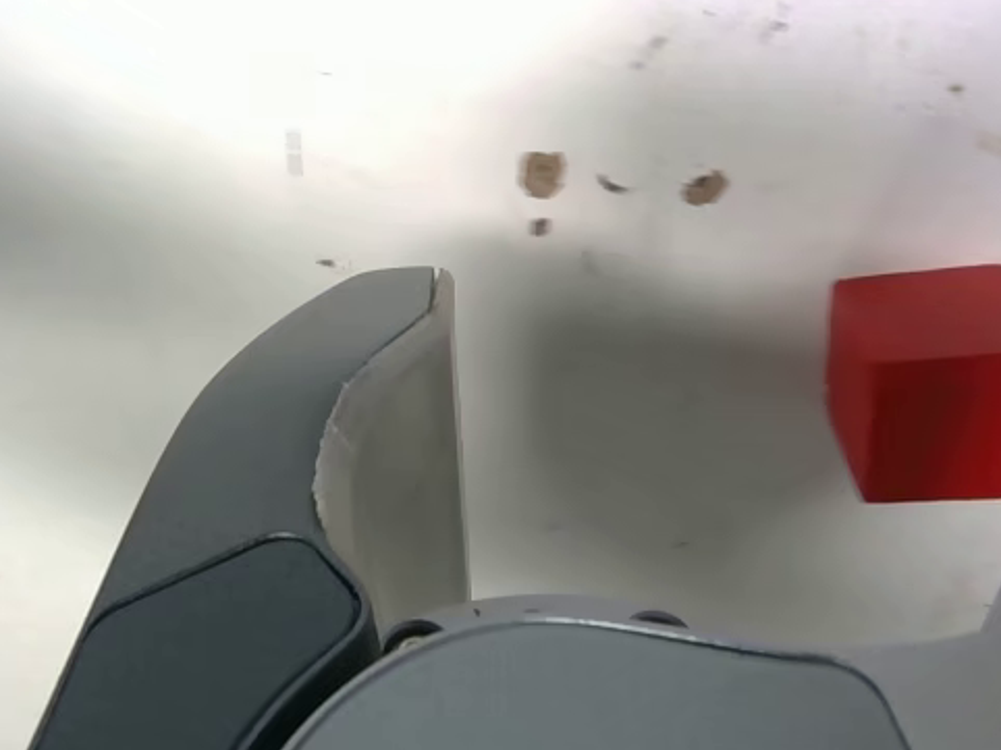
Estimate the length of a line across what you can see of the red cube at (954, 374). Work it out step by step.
Real span ≈ 5.4 cm
Edge pixels: (951, 268), (959, 496)
Span in pixels = √((959 − 951)² + (496 − 268)²) = 228 px
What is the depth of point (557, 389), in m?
0.236
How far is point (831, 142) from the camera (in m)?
0.187
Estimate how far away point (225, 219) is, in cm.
22.3
